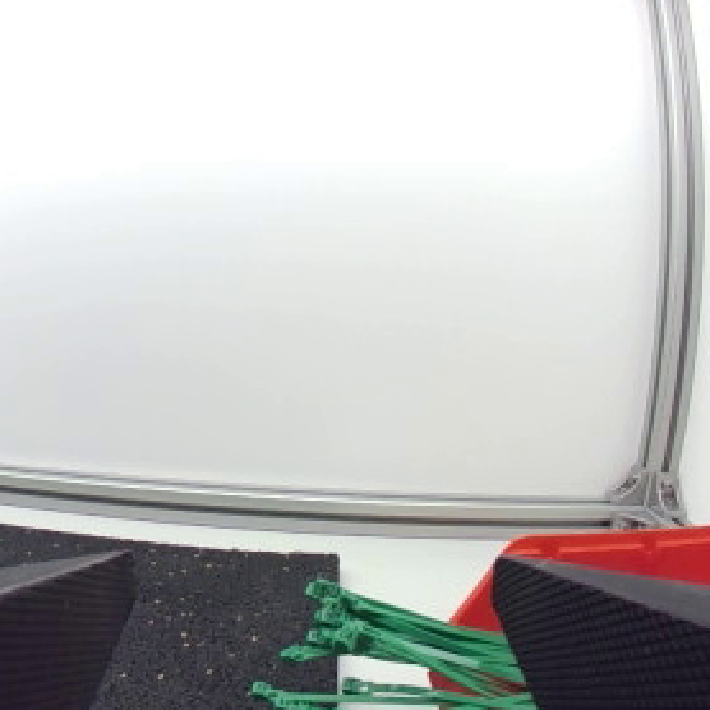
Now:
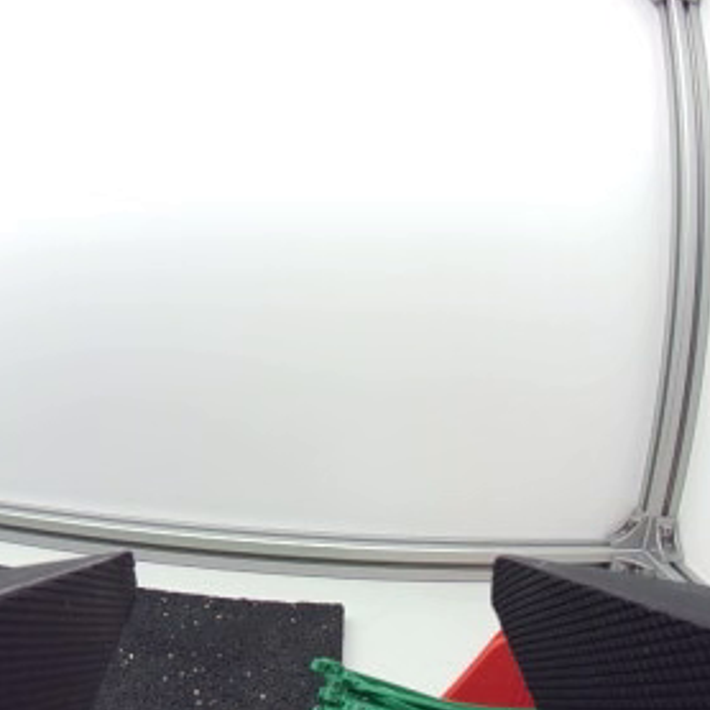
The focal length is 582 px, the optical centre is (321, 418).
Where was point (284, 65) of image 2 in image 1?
[283, 29]
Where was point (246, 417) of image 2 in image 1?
[239, 372]
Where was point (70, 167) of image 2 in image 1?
[69, 126]
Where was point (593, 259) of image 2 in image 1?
[585, 218]
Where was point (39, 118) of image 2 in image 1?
[41, 80]
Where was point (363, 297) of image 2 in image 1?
[358, 251]
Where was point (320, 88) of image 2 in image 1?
[317, 51]
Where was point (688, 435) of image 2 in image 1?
[684, 393]
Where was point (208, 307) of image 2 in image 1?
[202, 261]
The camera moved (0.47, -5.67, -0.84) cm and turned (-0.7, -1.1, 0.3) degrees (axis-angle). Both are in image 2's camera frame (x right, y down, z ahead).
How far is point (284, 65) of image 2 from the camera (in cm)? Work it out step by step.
In image 1: (283, 29)
Lens distortion: too large to triangulate
Estimated depth ≈ 54.5 cm
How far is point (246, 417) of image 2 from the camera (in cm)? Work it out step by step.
In image 1: (239, 372)
Lens distortion: small
With the camera's turn undone = (239, 372) rotated by (0.7, 1.1, -0.3) degrees = (250, 365)
Shift in y = 365 - 417 = -52 px
Pixels from centre = 365 - 418 = -53 px
Depth = (focal length * move down - pixels from centre * move ahead) / shift = (582 * (-5.67) - (-53) * (-0.84)) / (-52) = (-3299.94 - 44.52) / (-52) = -3344.46 / (-52) = 64.3 cm
